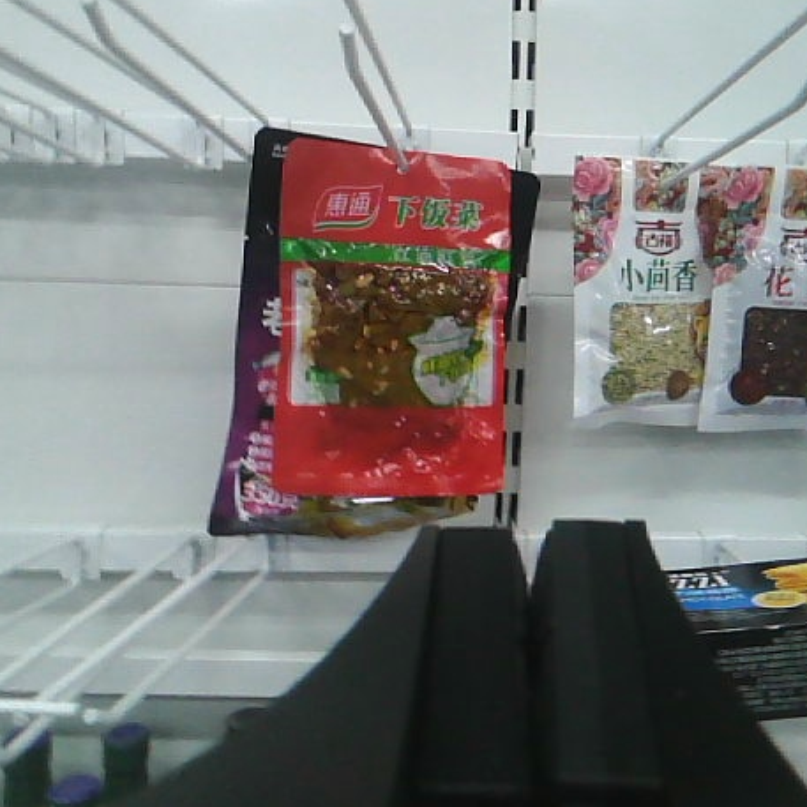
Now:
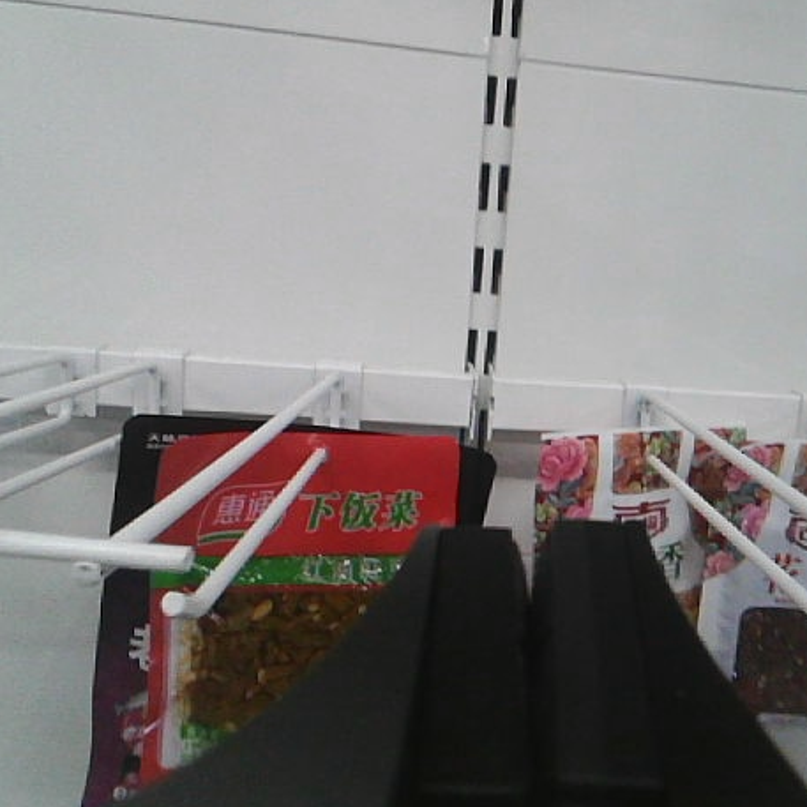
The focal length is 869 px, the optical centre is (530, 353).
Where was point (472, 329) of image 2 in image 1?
[513, 109]
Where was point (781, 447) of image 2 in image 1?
[771, 170]
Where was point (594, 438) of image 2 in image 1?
[617, 161]
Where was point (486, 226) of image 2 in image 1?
[520, 23]
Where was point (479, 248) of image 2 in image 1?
[516, 41]
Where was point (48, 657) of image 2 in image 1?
[188, 377]
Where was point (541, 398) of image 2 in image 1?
[572, 146]
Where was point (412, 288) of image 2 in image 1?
[463, 70]
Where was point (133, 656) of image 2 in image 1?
[265, 324]
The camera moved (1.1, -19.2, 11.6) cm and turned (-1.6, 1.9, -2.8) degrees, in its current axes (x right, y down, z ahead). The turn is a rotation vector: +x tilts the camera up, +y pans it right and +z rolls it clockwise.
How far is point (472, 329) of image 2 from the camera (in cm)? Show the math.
In image 1: (513, 109)
Lens distortion: small
With the camera's turn undone = (513, 109) rotated by (1.6, -1.9, 2.8) degrees = (497, 81)
Disparity in y = 81 - 329 = -248 px
Pixels from centre = 81 - 353 = -272 px
Depth = (focal length * move down - pixels from centre * move ahead) / disparity = (869 * (-19.2) - (-272) * 11.6) / (-248) = (-16684.8 - (-3155.2)) / (-248) = -13529.6 / (-248) = 54.6 cm
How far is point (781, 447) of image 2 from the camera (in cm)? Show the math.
In image 1: (771, 170)
Lens distortion: small
With the camera's turn undone = (771, 170) rotated by (1.6, -1.9, 2.8) degrees = (751, 158)
Disparity in y = 158 - 447 = -289 px
Pixels from centre = 158 - 353 = -195 px
Depth = (focal length * move down - pixels from centre * move ahead) / disparity = (869 * (-19.2) - (-195) * 11.6) / (-289) = (-16684.8 - (-2262)) / (-289) = -14422.8 / (-289) = 49.9 cm
